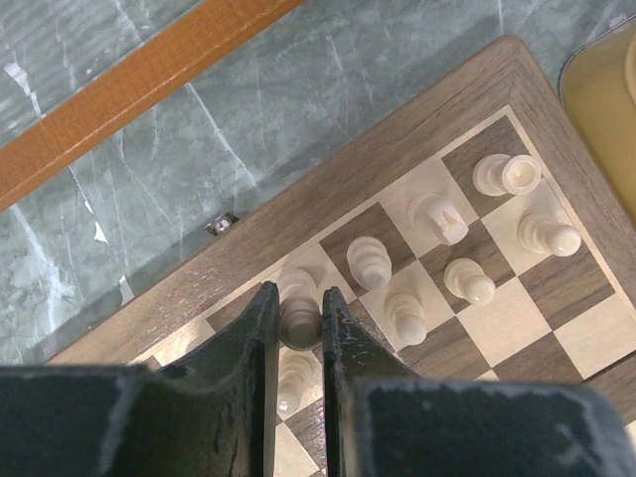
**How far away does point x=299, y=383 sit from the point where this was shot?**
Approx. 0.192 meters

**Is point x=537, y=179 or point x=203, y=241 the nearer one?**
Point x=537, y=179

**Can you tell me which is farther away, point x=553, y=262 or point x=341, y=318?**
Point x=553, y=262

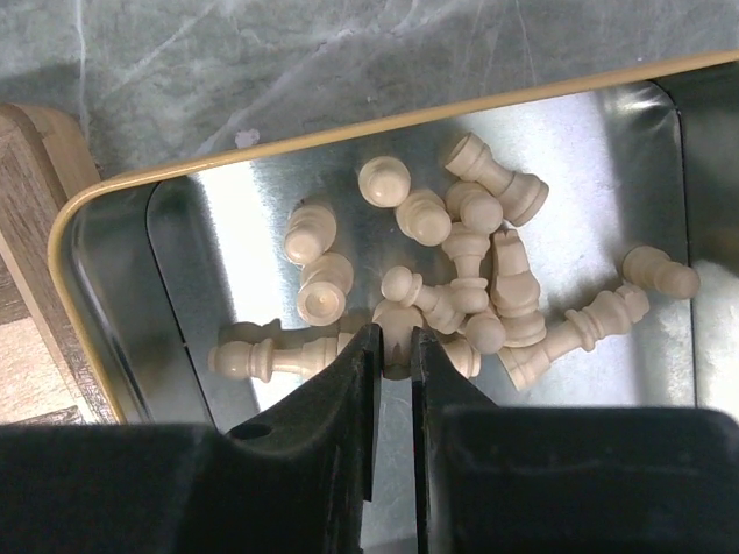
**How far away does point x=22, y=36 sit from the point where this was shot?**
Approx. 0.159 meters

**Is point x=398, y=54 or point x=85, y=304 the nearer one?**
Point x=85, y=304

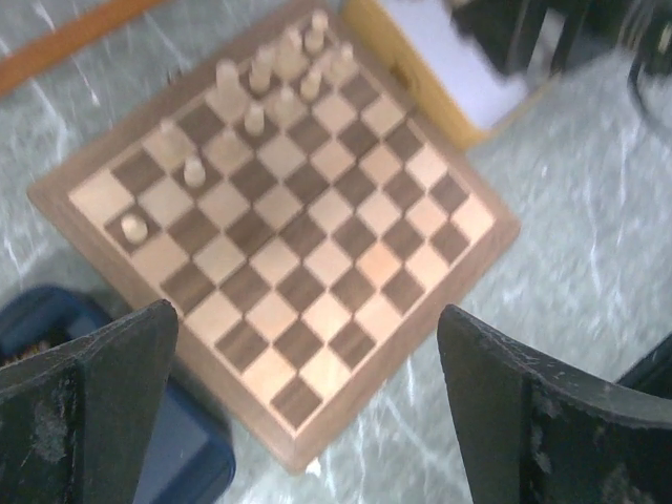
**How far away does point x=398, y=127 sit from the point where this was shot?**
Approx. 0.397 meters

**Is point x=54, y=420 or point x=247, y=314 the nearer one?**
Point x=54, y=420

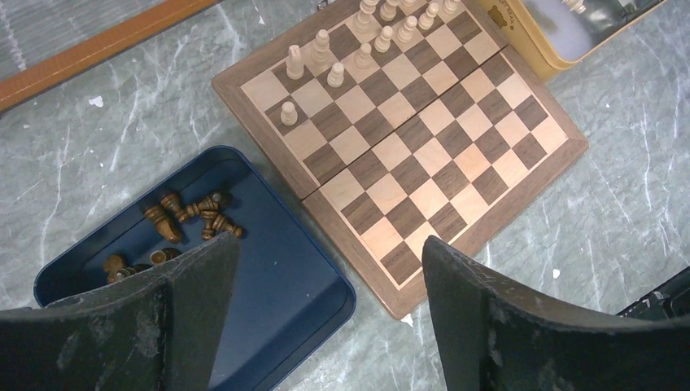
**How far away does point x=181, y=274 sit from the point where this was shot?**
Approx. 0.097 meters

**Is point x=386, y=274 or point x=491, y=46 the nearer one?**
Point x=386, y=274

